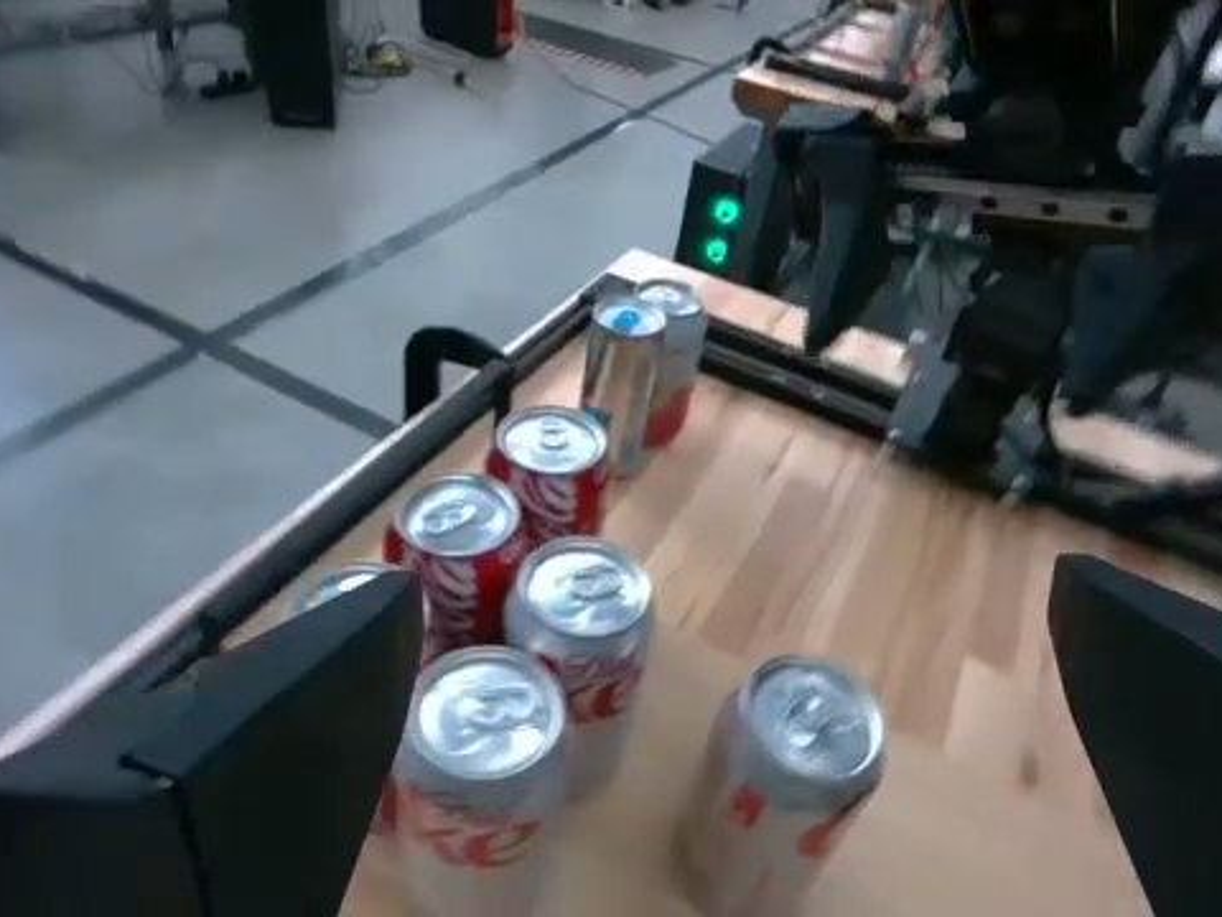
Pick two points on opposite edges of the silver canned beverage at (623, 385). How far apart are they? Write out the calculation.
Physical span ≈ 5.3 cm
Opposite edges: (585, 380), (655, 390)
Apparent span = sqrt((655 - 585)^2 + (390 - 380)^2) = 71 px
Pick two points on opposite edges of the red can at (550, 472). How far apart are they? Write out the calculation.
Physical span ≈ 5.0 cm
Opposite edges: (505, 482), (605, 462)
Apparent span = sqrt((605 - 505)^2 + (482 - 462)^2) = 102 px
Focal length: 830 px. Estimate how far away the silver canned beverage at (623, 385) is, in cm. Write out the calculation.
Distance from the camera = focal length * physical span / apparent span = 830 * 5.3 / 71 = 62.0 cm
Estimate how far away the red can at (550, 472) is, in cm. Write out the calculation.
Distance from the camera = focal length * physical span / apparent span = 830 * 5.0 / 102 = 40.7 cm
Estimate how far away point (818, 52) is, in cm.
187.5
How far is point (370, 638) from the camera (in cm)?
9.0
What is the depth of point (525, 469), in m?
0.397
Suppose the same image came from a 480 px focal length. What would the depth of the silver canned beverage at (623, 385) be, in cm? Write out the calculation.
Distance from the camera = focal length * physical span / apparent span = 480 * 5.3 / 71 = 35.8 cm
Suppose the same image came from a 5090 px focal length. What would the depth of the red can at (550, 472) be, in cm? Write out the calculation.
Distance from the camera = focal length * physical span / apparent span = 5090 * 5.0 / 102 = 249.5 cm
